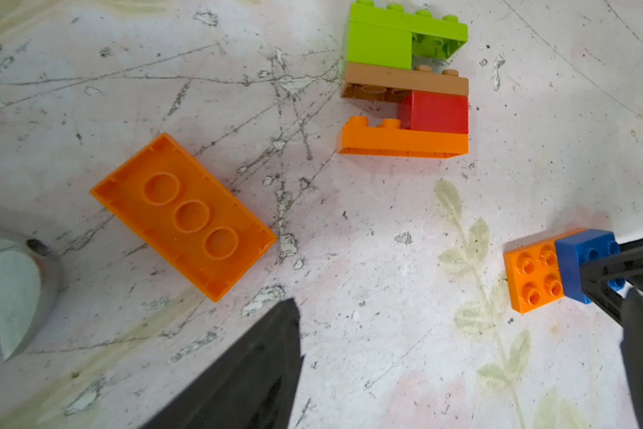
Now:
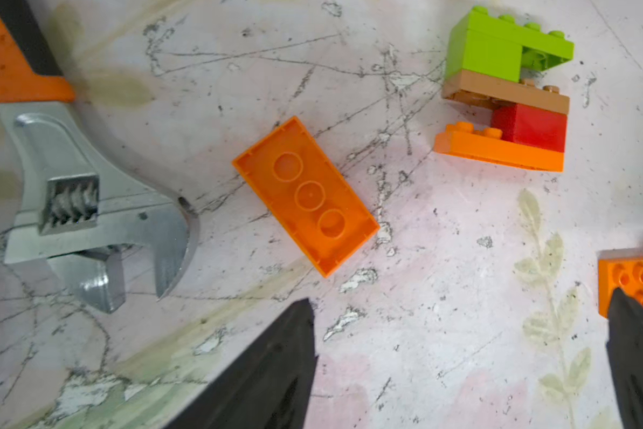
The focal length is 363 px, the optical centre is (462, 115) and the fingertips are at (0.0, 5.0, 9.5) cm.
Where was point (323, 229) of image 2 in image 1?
[211, 250]
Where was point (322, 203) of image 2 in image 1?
[206, 222]
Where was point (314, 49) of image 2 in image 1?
[189, 62]
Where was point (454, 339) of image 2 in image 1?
[379, 345]
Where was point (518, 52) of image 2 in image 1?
[408, 39]
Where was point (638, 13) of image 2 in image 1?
out of view
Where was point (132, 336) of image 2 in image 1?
out of view
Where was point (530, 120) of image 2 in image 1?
[428, 105]
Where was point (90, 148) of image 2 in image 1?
out of view
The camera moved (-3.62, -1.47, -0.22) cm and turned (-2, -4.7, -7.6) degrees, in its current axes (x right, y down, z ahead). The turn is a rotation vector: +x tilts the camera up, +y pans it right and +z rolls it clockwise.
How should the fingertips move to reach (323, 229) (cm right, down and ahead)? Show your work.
Same point in image 1: (211, 250)
Lens distortion: small
Without the rotation = (211, 250) rotated by (2, 4.7, 7.6) degrees = (241, 199)
Shift in x = 241 - 323 = -82 px
Pixels from centre = 241 - 462 = -221 px
Depth = (focal length * move right - pixels from centre * move ahead) / shift = (363 * (-3.62) - (-221) * (-0.22)) / (-82) = (-1314.06 - 48.62) / (-82) = -1362.68 / (-82) = 16.6 cm
Right of the camera ~ -6.4 cm
Down from the camera ~ 4.9 cm
Offset = (right, down, depth) - fingertips = (-6.4, 4.9, 16.6) - (0.0, 5.0, 9.5) = (-6.4, -0.1, 7.1) cm
Between the fingers? no
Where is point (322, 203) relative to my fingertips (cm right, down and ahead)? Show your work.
Same point in image 1: (206, 222)
Lens distortion: small
Without the rotation = (206, 222) rotated by (2, 4.7, 7.6) degrees = (240, 172)
Shift in x = 240 - 322 = -82 px
Pixels from centre = 240 - 462 = -222 px
Depth = (focal length * move right - pixels from centre * move ahead) / shift = (363 * (-3.62) - (-222) * (-0.22)) / (-82) = (-1314.06 - 48.84) / (-82) = -1362.9 / (-82) = 16.6 cm
Right of the camera ~ -6.4 cm
Down from the camera ~ 3.8 cm
Offset = (right, down, depth) - fingertips = (-6.4, 3.8, 16.6) - (0.0, 5.0, 9.5) = (-6.4, -1.2, 7.1) cm
Between the fingers? no
